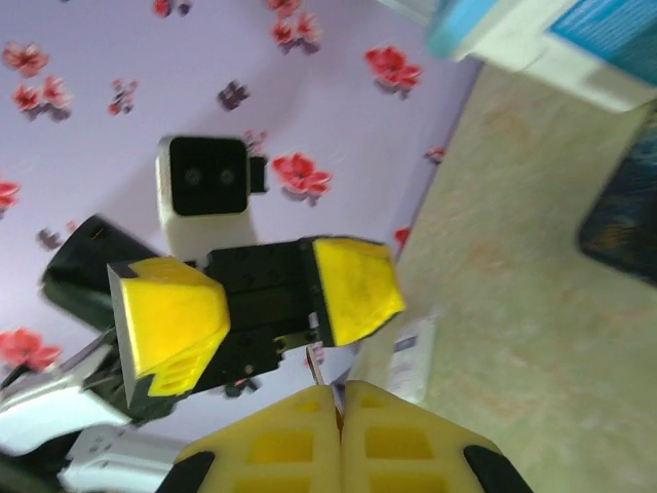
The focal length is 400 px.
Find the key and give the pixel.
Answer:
(314, 368)

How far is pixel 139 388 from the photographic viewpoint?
5.34 inches

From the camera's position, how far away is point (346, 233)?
31.13 inches

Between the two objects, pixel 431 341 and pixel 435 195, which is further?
pixel 435 195

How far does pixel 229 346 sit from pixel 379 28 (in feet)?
2.48

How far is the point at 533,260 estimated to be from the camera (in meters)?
0.38

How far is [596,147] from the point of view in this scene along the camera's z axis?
355 millimetres

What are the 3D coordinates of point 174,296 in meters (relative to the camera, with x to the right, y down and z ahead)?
(-0.051, 0.016, 0.128)

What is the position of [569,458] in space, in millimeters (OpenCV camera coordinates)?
(157, 139, 261)

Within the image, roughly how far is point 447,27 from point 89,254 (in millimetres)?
283

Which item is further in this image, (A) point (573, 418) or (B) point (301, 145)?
(B) point (301, 145)

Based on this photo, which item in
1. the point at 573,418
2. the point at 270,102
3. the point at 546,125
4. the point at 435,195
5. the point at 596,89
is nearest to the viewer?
the point at 573,418

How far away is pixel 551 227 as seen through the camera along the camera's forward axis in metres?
0.37

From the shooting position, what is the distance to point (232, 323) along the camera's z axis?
0.672 feet

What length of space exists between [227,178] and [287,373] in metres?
0.64

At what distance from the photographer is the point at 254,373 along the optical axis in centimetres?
20.2

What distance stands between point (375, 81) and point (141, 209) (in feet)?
1.66

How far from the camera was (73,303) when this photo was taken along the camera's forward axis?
26.1 centimetres
